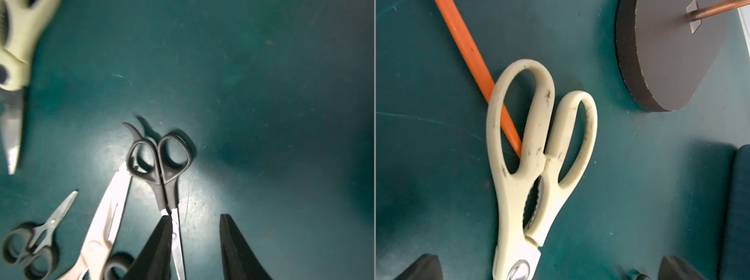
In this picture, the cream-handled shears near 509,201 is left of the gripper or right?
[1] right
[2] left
[2] left
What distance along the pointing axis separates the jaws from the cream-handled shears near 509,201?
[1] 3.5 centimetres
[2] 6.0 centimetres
[1] 3.5 centimetres
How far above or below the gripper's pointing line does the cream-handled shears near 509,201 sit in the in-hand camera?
Up 0.2 centimetres
